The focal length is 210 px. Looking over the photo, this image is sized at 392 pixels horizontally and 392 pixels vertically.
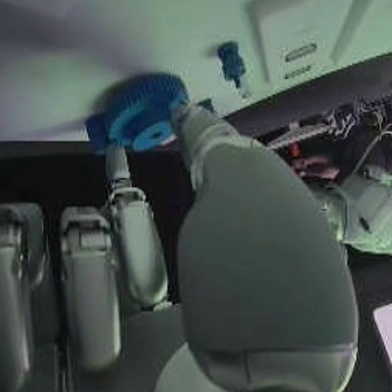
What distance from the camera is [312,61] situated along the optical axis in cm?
14.5

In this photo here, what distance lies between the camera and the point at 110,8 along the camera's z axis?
0.06m

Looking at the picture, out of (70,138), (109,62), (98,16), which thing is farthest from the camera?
(70,138)

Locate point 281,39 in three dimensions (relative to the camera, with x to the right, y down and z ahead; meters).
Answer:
(0.051, -0.072, 0.103)

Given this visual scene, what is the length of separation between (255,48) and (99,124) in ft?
0.39

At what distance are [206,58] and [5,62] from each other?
0.11m

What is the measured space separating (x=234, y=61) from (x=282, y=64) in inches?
2.07

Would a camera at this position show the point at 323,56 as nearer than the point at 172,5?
No

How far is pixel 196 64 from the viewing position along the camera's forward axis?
12.4 centimetres

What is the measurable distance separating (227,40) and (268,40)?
2.4 cm

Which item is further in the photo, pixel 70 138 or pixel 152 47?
pixel 70 138

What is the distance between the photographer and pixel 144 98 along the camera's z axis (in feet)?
0.39

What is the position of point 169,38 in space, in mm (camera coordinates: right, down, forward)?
(-12, -62, 91)

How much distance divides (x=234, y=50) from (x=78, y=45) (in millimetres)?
87

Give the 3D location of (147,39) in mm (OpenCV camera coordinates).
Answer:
(-22, -60, 86)

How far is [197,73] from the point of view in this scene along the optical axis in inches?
5.39

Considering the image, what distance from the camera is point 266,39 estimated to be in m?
0.10

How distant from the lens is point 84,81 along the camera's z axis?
0.314 feet

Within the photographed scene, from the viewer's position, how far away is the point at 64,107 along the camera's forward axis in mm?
110

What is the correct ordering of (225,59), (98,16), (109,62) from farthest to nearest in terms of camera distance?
(225,59), (109,62), (98,16)

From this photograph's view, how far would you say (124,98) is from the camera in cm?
11.6

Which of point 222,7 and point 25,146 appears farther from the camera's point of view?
point 25,146

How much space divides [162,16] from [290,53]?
9.5 centimetres
